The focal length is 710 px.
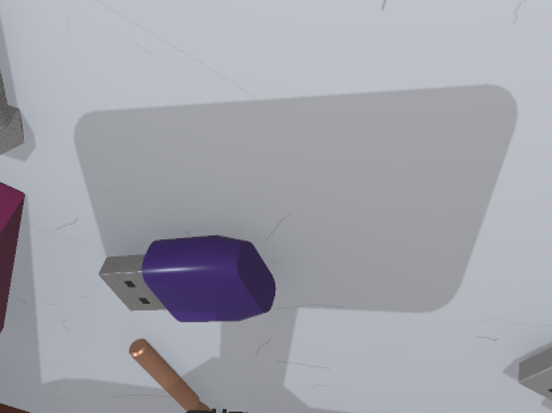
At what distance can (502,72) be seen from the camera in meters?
0.09

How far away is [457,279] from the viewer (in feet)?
0.39

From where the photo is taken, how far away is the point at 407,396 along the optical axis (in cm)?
15.3

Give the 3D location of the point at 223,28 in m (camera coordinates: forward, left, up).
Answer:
(0.094, 0.007, 0.023)

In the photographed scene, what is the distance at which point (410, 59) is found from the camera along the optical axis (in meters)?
0.09

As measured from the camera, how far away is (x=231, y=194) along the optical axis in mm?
118

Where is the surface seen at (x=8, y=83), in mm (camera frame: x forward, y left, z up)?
(112, 42, 19)

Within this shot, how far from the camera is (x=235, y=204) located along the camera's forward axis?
0.12 meters

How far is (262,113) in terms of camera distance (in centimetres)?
10.3

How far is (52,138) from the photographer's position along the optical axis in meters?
0.12
